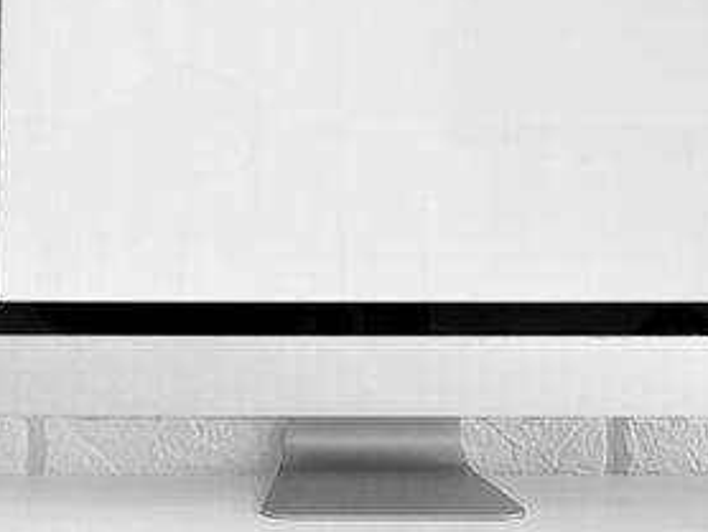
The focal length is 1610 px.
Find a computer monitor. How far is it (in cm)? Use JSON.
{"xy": [390, 138], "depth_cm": 116.6}
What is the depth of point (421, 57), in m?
1.172
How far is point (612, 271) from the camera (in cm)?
115.4
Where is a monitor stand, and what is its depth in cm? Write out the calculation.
Pixel: (380, 472)
Edges: (281, 464), (520, 507)
Span in the image = sqrt((520 - 281)^2 + (507 - 464)^2) = 243 px
True span ≈ 18.6 cm
Distance from the camera = focal length * true span / span in the image = 1610 * 18.6 / 243 = 123.2 cm
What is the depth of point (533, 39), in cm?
117.2
